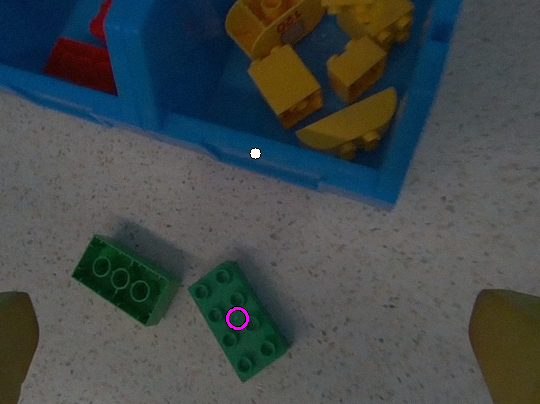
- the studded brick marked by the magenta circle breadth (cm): 3.3
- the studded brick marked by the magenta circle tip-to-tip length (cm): 6.3
